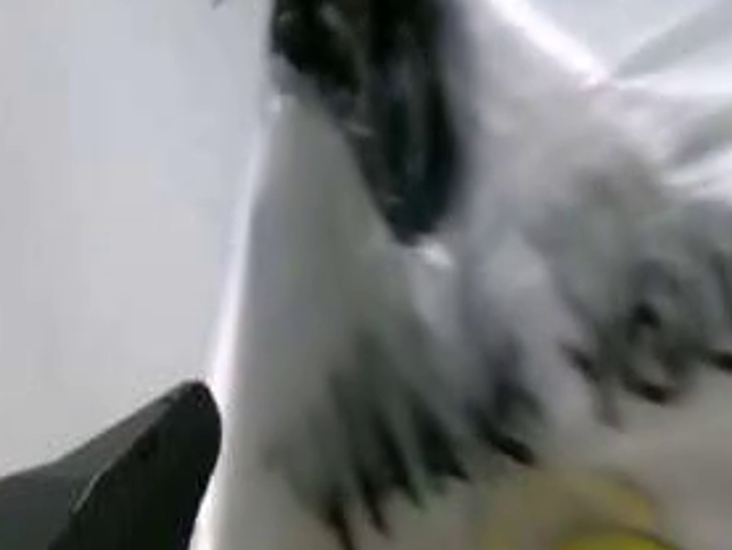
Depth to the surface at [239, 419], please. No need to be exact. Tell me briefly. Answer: Approximately 35 centimeters.
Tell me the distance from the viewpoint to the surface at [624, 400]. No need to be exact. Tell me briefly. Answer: Approximately 30 centimeters.
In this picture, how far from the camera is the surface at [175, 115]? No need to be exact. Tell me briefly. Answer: It's roughly 44 centimeters from the lens.
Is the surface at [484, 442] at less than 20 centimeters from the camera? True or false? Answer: False.
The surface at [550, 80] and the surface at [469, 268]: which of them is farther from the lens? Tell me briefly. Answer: The surface at [469, 268] is the farther one.
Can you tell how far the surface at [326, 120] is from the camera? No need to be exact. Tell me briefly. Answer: 36 centimeters, roughly.
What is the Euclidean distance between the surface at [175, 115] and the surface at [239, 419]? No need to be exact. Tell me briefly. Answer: Roughly 14 centimeters in a straight line.
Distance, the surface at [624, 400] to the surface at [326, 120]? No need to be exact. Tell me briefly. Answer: Looks like 15 centimeters.
